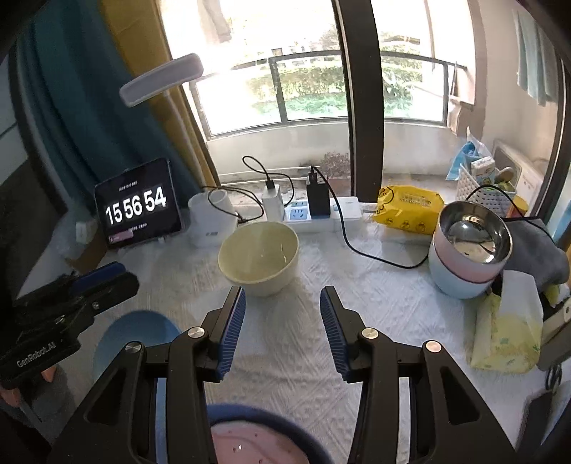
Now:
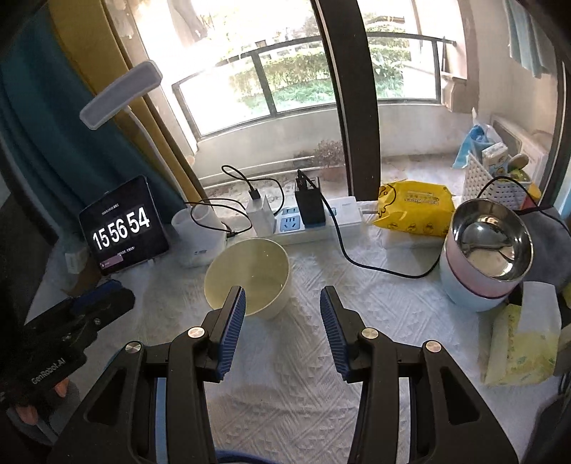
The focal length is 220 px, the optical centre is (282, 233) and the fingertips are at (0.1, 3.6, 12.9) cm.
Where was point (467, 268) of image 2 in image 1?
[454, 255]
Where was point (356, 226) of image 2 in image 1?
[356, 221]
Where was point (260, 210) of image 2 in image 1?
[274, 198]
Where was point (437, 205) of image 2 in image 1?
[429, 207]
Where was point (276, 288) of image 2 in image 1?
[282, 268]
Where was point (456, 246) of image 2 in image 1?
[444, 237]
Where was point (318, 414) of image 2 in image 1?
[314, 383]
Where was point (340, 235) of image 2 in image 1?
[343, 224]
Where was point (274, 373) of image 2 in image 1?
[275, 343]
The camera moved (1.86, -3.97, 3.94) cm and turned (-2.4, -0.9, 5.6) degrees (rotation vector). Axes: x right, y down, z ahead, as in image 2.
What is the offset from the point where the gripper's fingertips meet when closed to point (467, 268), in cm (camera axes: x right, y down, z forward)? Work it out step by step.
In image 1: (454, 255)
Lens distortion: too large to triangulate
Estimated depth: about 15.7 cm
Right of the camera: about 18.1 cm
Down from the camera: about 3.4 cm
Offset = (right, down, depth) - fingertips = (18.1, 3.4, 15.7) - (0.1, 3.6, 12.9) = (18.0, -0.2, 2.8) cm
Between the fingers? no
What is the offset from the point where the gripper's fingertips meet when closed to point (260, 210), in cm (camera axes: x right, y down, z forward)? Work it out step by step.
In image 1: (274, 198)
Lens distortion: small
With the camera's turn undone = (274, 198) rotated by (2.4, 0.9, -5.6) degrees = (274, 189)
Shift in y = 189 - 210 = -21 px
Pixels from centre = 189 - 233 = -44 px
Depth = (focal length * move down - pixels from centre * move ahead) / shift = (220 * (-3.97) - (-44) * 3.94) / (-21) = (-873.4 - (-173.36)) / (-21) = -700.04 / (-21) = 33.3 cm
Right of the camera = (x - centre x) * depth / focal length = (260 - 282) * 33.3 / 220 = -3.3 cm
Down from the camera = (y - centre y) * depth / focal length = (210 - 233) * 33.3 / 220 = -3.5 cm
Offset = (right, down, depth) - fingertips = (-3.3, -3.5, 33.3) - (0.1, 3.6, 12.9) = (-3.4, -7.1, 20.4) cm
Between the fingers? no
